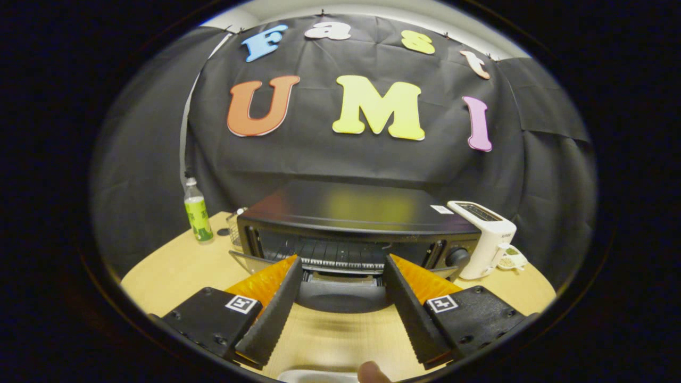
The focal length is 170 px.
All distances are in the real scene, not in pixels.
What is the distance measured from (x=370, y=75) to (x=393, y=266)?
760 mm

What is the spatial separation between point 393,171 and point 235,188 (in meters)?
0.594

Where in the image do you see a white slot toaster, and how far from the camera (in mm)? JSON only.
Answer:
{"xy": [487, 234], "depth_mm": 250}

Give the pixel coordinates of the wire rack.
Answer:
(340, 256)

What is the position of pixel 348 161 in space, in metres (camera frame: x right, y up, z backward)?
(0.012, 0.140, -0.569)

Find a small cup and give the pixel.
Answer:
(512, 260)

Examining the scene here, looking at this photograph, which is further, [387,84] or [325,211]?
[387,84]

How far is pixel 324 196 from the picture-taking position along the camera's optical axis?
27.9cm

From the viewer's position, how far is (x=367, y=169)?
1.883 feet

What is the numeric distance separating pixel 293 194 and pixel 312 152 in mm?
332

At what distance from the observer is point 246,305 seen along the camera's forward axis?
0.197 feet

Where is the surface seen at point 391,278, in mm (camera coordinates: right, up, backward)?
(37, -73, -122)

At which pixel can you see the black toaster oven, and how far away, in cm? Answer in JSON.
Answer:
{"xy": [351, 223], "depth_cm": 19.3}

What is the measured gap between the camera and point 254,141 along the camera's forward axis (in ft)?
1.786

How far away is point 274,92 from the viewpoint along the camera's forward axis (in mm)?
513

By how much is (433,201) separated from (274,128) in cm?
56.6

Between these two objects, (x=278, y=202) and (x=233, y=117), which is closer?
(x=278, y=202)

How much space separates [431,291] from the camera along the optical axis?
8.3 centimetres

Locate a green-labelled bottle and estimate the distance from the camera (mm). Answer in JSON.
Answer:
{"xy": [198, 213], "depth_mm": 323}

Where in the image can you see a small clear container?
(234, 229)

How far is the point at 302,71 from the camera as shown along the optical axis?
503 mm

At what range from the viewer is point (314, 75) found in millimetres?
513
